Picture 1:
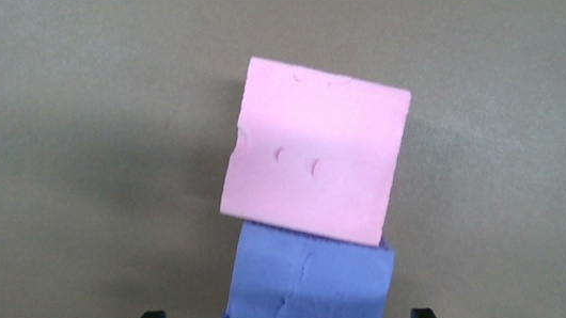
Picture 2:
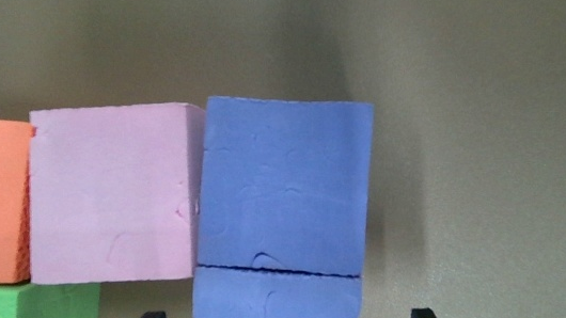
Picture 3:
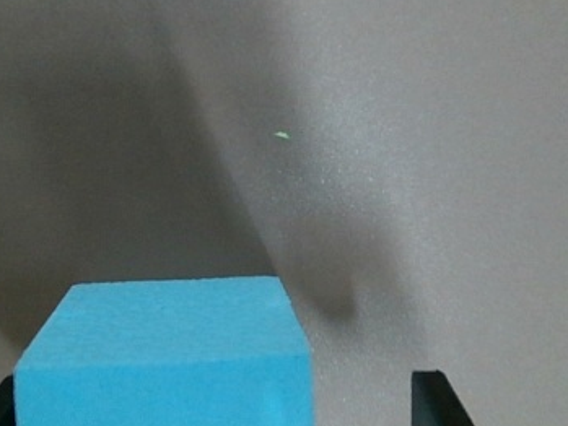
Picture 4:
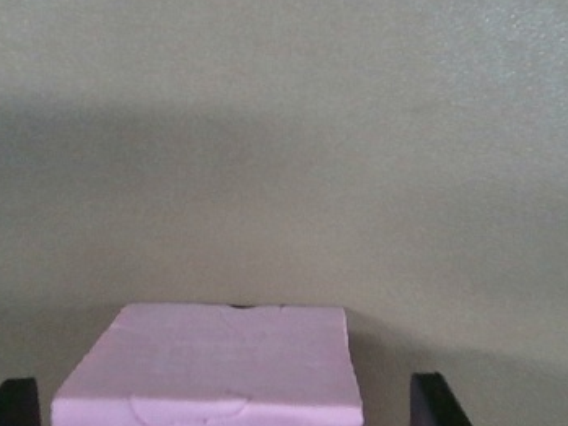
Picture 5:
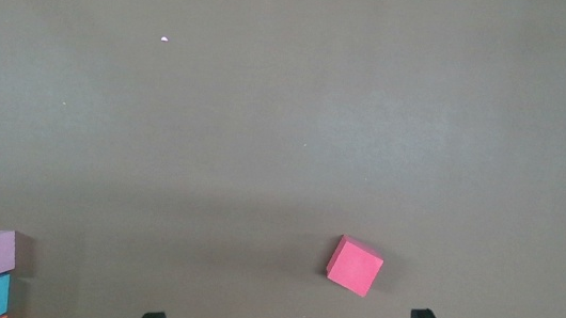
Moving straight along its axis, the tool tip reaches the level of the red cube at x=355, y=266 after 40.1 centimeters.
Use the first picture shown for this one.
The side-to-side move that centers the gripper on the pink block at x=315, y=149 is 1.0 centimeters right.
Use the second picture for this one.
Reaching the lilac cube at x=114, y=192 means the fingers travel 6.2 centimeters left, 5.1 centimeters up and 1.0 centimeters back.
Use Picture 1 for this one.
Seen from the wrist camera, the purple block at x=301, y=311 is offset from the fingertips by 0.5 centimeters right.
